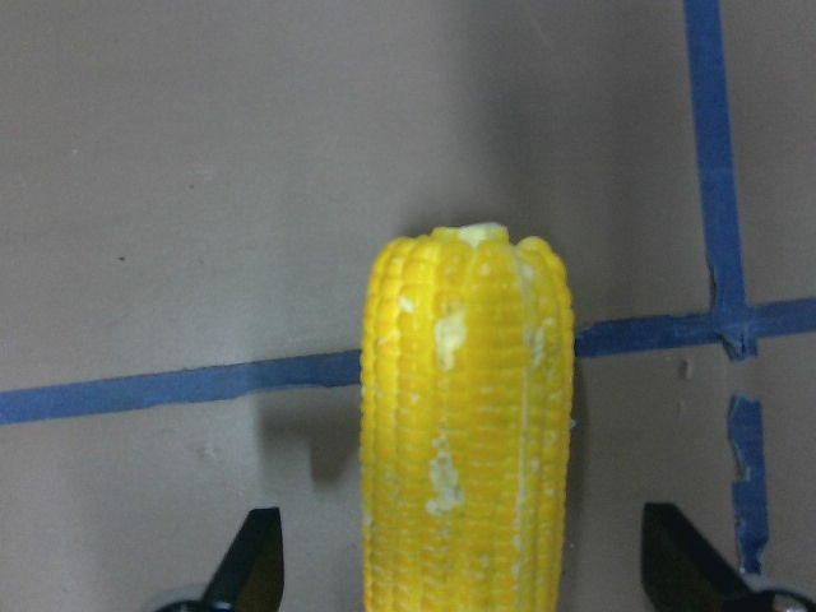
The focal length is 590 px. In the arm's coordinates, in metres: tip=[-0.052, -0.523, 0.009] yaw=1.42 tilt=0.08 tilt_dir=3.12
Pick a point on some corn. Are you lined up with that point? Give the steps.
Corn: pixel (466, 357)
Spot straight below the gripper: (457, 520)
Error right in the picture ≈ 0.000 m
Error up in the picture ≈ 0.049 m
Picture right, in the arm's axes = (cos(yaw), sin(yaw)) = (cos(1.42), sin(1.42)) = (0.150, 0.989)
Picture up, in the arm's axes = (-sin(yaw), cos(yaw)) = (-0.989, 0.150)
Move = error right × picture right + error up × picture up = 0.000 × (0.150, 0.989) + 0.049 × (-0.989, 0.150) = (-0.048, 0.007) m
Goal = tip + move = (-0.052, -0.523) + (-0.048, 0.007) = (-0.100, -0.516) m
Length of the move = √((-0.048)² + 0.007²) = 0.049 m
Lined up (within 0.02 m)? 0.049 ≥ 0.02, so no
